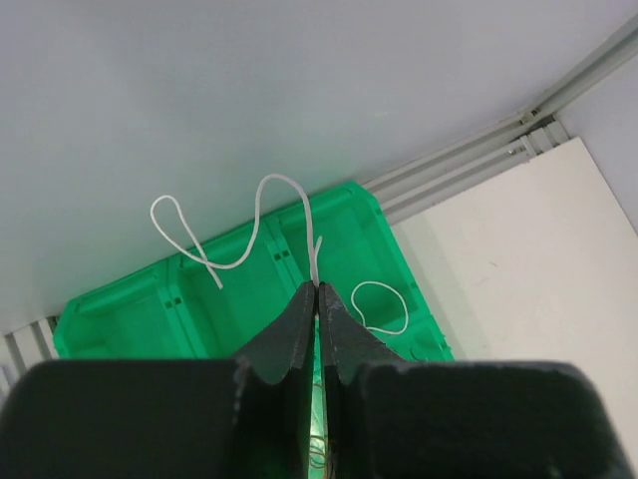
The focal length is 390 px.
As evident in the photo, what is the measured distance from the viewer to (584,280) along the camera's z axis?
1.705ft

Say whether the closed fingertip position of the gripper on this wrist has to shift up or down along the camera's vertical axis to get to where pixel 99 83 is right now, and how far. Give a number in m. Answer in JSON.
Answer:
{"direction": "up", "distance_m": 0.084}

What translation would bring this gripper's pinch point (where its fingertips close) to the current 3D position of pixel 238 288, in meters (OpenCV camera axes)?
(-0.100, 0.036, 0.330)

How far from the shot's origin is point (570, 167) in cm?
54.5

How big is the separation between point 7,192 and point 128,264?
8.78 inches

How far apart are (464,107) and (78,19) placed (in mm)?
388

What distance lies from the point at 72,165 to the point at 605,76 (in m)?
0.578

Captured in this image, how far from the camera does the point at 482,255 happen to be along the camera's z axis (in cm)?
51.4

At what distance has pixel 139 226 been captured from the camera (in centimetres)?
32.5

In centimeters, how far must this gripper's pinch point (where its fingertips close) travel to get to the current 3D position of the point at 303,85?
14.1

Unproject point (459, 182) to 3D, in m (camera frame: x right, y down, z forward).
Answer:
(0.192, -0.089, 0.545)

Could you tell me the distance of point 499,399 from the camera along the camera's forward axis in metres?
0.031

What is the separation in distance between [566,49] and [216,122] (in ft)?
1.251

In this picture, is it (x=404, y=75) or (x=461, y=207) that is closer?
(x=404, y=75)

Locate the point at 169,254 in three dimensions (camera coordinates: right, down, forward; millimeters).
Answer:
(-173, 10, 446)

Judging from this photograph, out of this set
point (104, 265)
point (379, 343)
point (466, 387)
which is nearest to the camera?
point (466, 387)

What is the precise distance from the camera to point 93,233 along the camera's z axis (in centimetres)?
29.5

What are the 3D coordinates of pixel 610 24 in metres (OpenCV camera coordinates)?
(0.289, -0.221, 0.387)

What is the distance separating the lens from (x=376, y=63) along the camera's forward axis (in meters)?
0.248

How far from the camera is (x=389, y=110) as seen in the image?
33.5 cm

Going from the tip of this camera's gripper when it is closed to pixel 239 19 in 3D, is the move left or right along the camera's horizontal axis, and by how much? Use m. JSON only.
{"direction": "left", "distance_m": 0.032}

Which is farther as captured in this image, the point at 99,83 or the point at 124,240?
the point at 124,240

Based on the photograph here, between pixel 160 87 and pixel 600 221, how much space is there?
0.584 m

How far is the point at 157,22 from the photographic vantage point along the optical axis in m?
0.144

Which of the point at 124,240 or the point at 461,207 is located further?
the point at 461,207

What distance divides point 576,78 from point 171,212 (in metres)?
0.513

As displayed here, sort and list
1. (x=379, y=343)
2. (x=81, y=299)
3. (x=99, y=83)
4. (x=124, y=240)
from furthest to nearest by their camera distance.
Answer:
(x=81, y=299) > (x=124, y=240) > (x=99, y=83) > (x=379, y=343)
